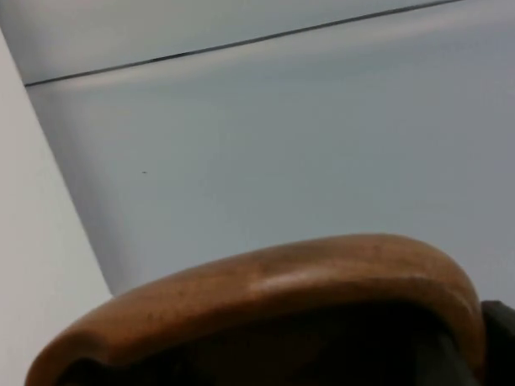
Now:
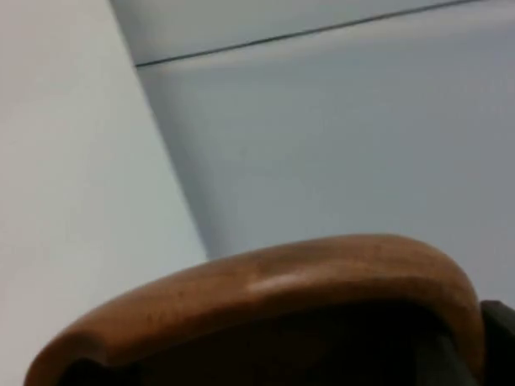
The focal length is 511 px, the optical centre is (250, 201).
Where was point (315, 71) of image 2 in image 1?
[212, 91]
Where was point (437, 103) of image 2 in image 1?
[327, 123]
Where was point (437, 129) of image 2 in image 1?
[328, 148]
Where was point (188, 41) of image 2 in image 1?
[82, 60]
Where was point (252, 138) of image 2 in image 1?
[152, 158]
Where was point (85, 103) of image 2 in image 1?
out of view
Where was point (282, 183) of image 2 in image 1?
[185, 203]
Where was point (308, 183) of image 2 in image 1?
[211, 202]
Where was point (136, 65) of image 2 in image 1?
[26, 84]
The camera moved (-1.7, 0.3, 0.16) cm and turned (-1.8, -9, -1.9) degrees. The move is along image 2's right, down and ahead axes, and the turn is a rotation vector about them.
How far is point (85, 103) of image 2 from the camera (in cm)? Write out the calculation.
Match in image 1: out of view, so can't triangulate
Estimated depth ~ 47.7 cm
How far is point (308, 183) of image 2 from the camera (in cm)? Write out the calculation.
Match in image 1: (211, 202)
Lens distortion: small
Without the rotation = (211, 202) rotated by (1.8, 9, 1.9) degrees = (292, 186)
Parallax in x = 292 - 308 = -16 px
Pixels from centre = 292 - 250 = 42 px
Depth = (focal length * move right - pixels from centre * move ahead) / parallax = (511 * (-1.7) - 42 * 0.16) / (-16) = (-868.7 - 6.72) / (-16) = -875.42 / (-16) = 54.7 cm
